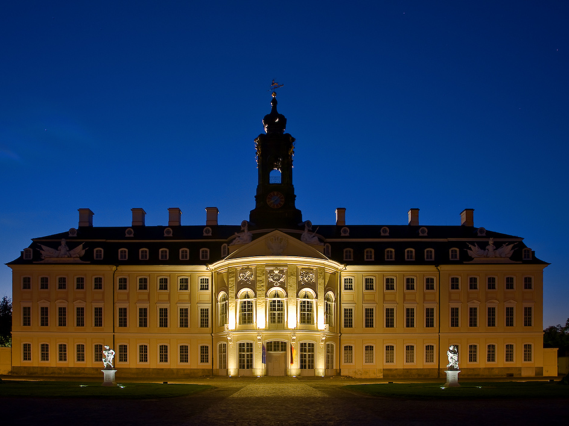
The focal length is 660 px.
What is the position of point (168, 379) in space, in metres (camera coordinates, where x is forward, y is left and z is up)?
(53.75, 9.51, -13.60)

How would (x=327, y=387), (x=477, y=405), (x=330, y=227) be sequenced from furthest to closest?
(x=330, y=227)
(x=327, y=387)
(x=477, y=405)

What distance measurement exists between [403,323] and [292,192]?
612 inches

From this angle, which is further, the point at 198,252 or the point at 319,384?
the point at 198,252

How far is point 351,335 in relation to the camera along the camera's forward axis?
193ft

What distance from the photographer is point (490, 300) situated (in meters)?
59.3

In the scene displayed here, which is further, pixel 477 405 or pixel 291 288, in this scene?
pixel 291 288

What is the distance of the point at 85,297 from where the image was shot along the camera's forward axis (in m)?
59.5

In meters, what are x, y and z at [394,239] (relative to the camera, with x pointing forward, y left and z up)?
(60.70, -10.10, -2.44)

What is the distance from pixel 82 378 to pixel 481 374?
111 feet

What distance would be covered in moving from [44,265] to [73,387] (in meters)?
26.3

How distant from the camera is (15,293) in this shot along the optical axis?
59.6 m

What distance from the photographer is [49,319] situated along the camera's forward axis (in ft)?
194

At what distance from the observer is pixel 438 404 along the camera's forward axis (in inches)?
1093

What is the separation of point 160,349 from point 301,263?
1547 centimetres

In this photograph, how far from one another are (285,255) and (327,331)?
7.24m

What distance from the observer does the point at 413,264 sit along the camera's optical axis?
196 ft

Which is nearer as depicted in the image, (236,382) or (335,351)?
(236,382)

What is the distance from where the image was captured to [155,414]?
24.1 meters

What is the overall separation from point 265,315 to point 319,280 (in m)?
5.53

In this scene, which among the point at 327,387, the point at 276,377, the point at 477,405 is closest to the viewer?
the point at 477,405

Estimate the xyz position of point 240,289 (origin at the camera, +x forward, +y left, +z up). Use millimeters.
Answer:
(54101, 3618, -6293)

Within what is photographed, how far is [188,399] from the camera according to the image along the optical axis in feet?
102
